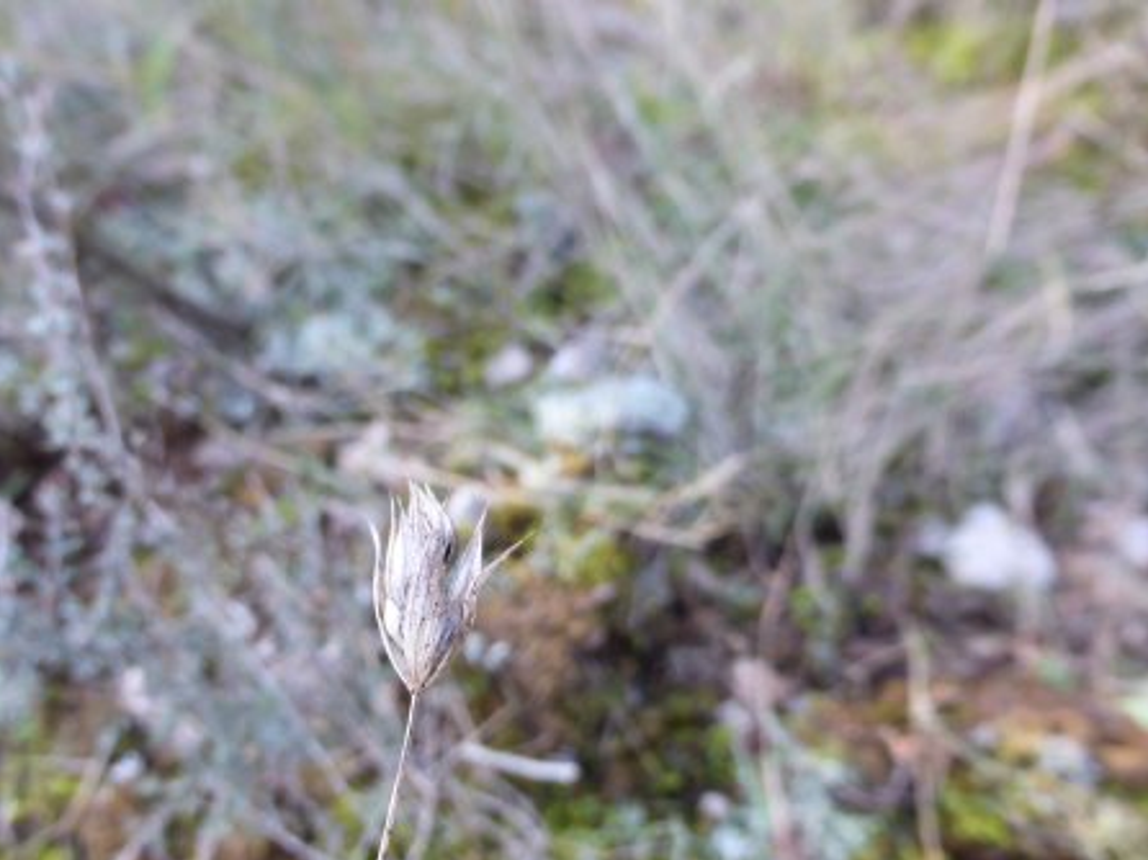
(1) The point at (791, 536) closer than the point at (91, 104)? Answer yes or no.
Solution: yes
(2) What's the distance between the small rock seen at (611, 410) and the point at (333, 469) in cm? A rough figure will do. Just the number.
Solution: 9
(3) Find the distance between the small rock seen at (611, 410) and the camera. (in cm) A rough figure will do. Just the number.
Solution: 38
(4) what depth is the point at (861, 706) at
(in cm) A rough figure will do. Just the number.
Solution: 36
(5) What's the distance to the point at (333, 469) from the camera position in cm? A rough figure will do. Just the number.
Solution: 39
